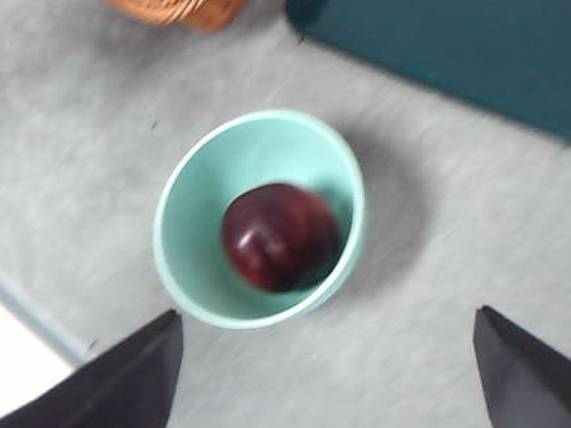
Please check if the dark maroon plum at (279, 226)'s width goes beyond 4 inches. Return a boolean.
false

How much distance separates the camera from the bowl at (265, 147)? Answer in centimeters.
Close to 35.6 centimeters.

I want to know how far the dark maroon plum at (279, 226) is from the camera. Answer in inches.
I'd estimate 12.0 inches.

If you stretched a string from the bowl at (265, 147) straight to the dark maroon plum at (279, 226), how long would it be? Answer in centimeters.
That's roughly 6.9 centimeters.

